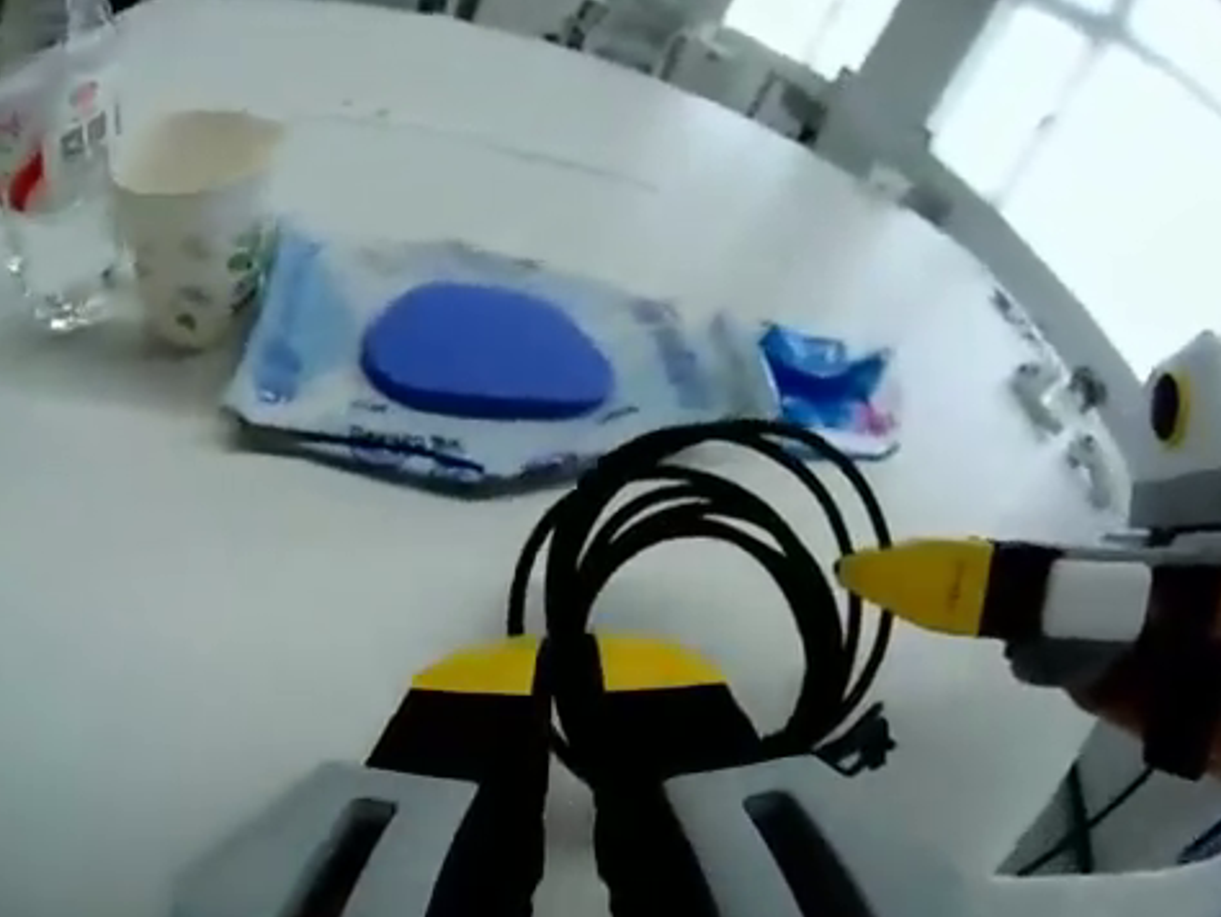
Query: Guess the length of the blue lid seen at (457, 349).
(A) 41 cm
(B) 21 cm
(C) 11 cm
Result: (C) 11 cm
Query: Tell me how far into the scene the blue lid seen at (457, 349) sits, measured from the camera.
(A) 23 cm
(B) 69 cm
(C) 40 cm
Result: (A) 23 cm
